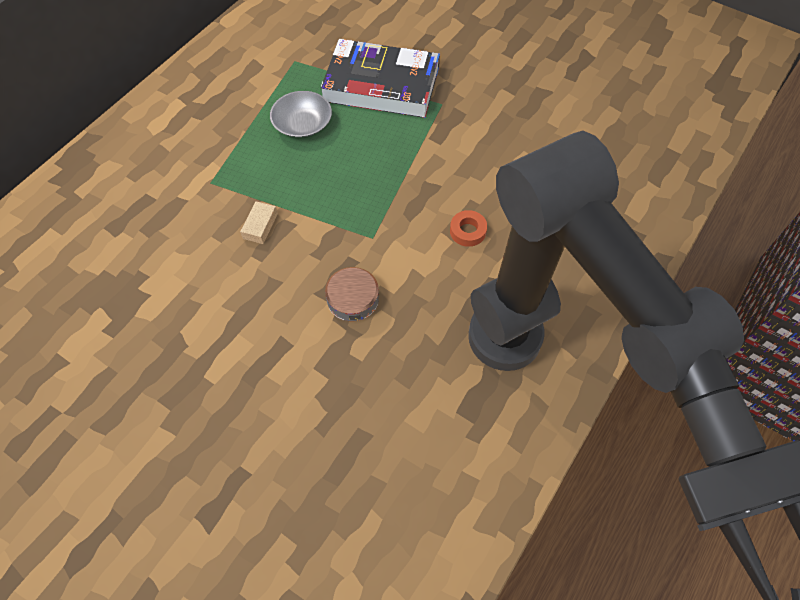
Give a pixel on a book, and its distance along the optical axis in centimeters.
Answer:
(381,78), 128.4 centimeters

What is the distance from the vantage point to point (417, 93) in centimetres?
126.4

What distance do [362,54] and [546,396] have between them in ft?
2.488

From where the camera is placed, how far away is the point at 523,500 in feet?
3.064

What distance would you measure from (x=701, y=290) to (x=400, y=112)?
721mm

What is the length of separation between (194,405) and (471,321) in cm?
43.8

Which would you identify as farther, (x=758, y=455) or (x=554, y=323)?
(x=554, y=323)

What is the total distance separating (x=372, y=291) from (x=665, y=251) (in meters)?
0.502

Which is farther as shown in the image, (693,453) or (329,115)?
(693,453)

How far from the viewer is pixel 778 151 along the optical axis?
240.7 centimetres

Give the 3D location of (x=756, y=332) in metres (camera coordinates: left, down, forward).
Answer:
(-0.871, 0.079, 1.638)

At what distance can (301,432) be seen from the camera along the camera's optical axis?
3.228 ft

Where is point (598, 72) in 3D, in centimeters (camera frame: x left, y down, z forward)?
(-39.6, -45.4, 133.8)

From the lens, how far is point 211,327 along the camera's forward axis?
106.8 centimetres

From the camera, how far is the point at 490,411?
0.997 m

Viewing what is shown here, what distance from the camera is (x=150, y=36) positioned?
1.402 metres

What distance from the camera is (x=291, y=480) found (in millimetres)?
950

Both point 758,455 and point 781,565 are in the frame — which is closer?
point 758,455
